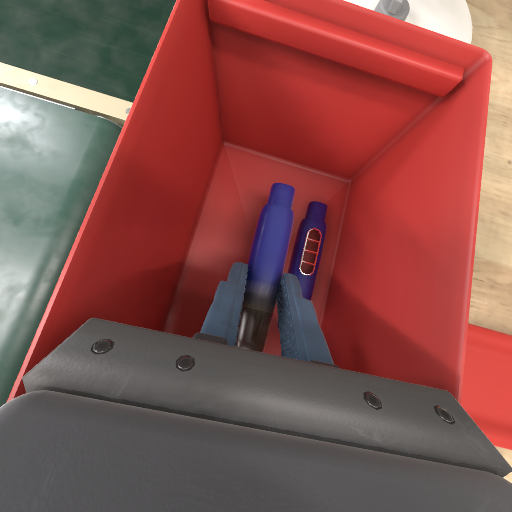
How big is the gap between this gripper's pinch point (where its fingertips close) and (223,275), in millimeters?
57

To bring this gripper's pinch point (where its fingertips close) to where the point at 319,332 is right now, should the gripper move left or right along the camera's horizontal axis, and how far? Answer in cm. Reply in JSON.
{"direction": "right", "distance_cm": 2.4}

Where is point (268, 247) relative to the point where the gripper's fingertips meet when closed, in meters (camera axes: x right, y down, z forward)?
(0.004, -0.023, -0.005)

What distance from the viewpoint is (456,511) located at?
0.128ft

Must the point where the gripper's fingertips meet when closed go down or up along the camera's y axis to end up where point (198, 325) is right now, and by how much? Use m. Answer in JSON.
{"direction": "down", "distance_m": 0.044}

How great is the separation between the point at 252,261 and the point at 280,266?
20 millimetres

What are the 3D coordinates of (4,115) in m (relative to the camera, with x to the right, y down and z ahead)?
(-0.325, -0.182, 0.276)

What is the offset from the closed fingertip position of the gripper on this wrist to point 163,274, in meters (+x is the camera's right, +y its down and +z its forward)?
(-0.072, -0.004, 0.005)

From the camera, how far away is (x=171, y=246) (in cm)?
15.7

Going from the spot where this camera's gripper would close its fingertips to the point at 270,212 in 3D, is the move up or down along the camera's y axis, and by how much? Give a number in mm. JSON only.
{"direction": "up", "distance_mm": 48}

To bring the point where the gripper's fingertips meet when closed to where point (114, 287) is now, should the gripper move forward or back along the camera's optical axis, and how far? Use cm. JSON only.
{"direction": "back", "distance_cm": 5.1}

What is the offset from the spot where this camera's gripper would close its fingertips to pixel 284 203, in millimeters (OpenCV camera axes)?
(16, -55, 4)

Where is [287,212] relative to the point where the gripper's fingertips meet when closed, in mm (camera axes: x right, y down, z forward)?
(18, -48, 1)

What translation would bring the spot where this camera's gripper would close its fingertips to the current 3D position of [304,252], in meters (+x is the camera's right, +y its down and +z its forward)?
(0.042, -0.021, 0.055)

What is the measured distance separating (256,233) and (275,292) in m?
0.04

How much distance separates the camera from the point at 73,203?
0.27 metres

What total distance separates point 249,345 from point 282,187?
0.11 meters

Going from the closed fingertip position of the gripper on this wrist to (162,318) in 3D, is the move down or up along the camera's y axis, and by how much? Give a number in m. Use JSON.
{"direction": "down", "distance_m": 0.036}

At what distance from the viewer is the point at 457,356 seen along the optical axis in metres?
0.08

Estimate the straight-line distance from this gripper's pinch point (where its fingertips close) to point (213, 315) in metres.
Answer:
0.07
